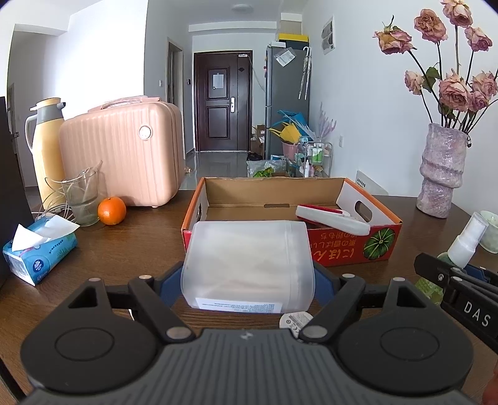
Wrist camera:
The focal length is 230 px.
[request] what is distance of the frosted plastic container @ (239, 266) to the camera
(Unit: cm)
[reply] 13
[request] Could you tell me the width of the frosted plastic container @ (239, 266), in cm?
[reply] 8
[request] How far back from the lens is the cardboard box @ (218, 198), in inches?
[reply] 20
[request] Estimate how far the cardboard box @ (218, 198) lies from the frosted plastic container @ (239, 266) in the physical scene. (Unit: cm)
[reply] 38
